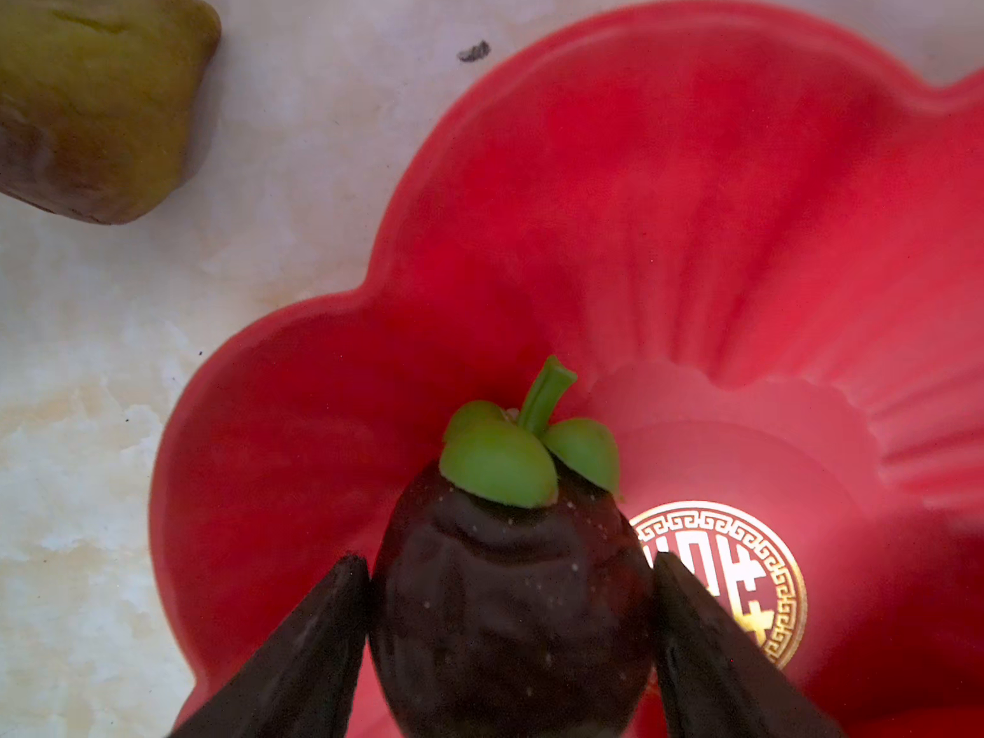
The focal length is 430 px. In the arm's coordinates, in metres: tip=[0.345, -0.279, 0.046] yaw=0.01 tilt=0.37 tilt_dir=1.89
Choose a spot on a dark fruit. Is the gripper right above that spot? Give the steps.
Dark fruit: at (512, 640)
Spot straight below the gripper: (501, 581)
Offset right in the picture ≈ 0.004 m
Offset up in the picture ≈ 0.006 m, after correcting for the viewing angle (in raw pixels, the point is below the landing spot)
Picture right, in the arm's axes = (cos(yaw), sin(yaw)) = (cos(0.01), sin(0.01)) = (1.000, 0.010)
Picture up, in the arm's axes = (-sin(yaw), cos(yaw)) = (-0.010, 1.000)
Move = offset right × picture right + offset up × picture up = 0.004 × (1.000, 0.010) + 0.006 × (-0.010, 1.000) = (0.004, 0.006) m
Goal = tip + move = (0.345, -0.279) + (0.004, 0.006) = (0.349, -0.273) m
Length of the move = √(0.004² + 0.006²) = 0.007 m
Lined up (within 0.02 m)? 0.007 < 0.02, so yes
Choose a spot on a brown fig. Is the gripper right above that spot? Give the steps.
Brown fig: at (51, 100)
Spot straight below the gripper: (501, 581)
Offset right in the picture ≈ -0.089 m
Offset up in the picture ≈ 0.097 m
Picture right, in the arm's axes = (cos(yaw), sin(yaw)) = (cos(0.01), sin(0.01)) = (1.000, 0.010)
Picture up, in the arm's axes = (-sin(yaw), cos(yaw)) = (-0.010, 1.000)
Move = offset right × picture right + offset up × picture up = -0.089 × (1.000, 0.010) + 0.097 × (-0.010, 1.000) = (-0.090, 0.096) m
Goal = tip + move = (0.345, -0.279) + (-0.090, 0.096) = (0.255, -0.183) m
Length of the move = √((-0.090)² + 0.096²) = 0.132 m
Lined up (within 0.02 m)? 0.132 ≥ 0.02, so no
